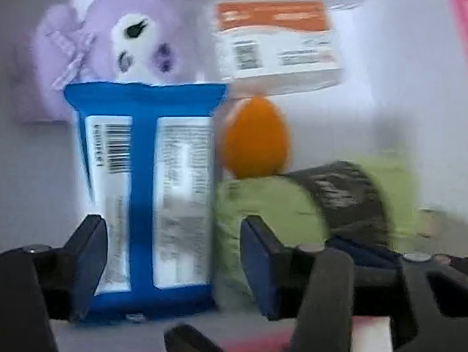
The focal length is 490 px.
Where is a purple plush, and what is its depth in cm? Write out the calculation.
Location: (129, 35)
Endpoints: (14, 75), (183, 19)
Apparent size = √((183 − 14)² + (75 − 19)²) = 178 px
Physical size ≈ 9.7 cm
Distance from the camera = focal length × physical size ÷ apparent size = 490 × 9.7 ÷ 178 = 26.7 cm
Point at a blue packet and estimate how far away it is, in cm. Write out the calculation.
Location: (147, 141)
Endpoints: (140, 313), (145, 84)
Apparent size = √((145 − 140)² + (313 − 84)²) = 229 px
Physical size ≈ 11.9 cm
Distance from the camera = focal length × physical size ÷ apparent size = 490 × 11.9 ÷ 229 = 25.5 cm
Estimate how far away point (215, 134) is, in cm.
28.4
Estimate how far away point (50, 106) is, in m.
0.24
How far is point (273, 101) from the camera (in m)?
0.31
